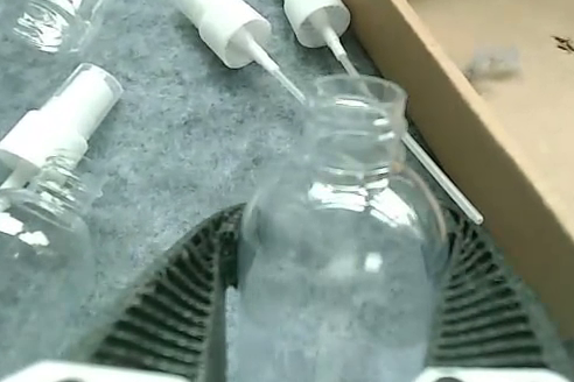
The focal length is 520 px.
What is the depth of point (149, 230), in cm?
17.2
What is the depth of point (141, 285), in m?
0.090
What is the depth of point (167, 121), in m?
0.192
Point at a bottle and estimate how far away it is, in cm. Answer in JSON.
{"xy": [306, 250], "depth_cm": 10.6}
